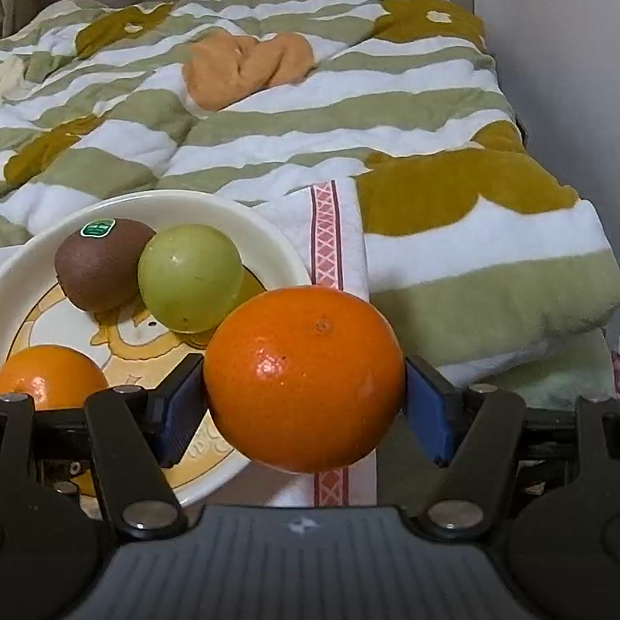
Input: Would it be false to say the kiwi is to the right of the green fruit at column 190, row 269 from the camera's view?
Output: yes
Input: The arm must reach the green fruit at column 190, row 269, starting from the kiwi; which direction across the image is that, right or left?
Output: right
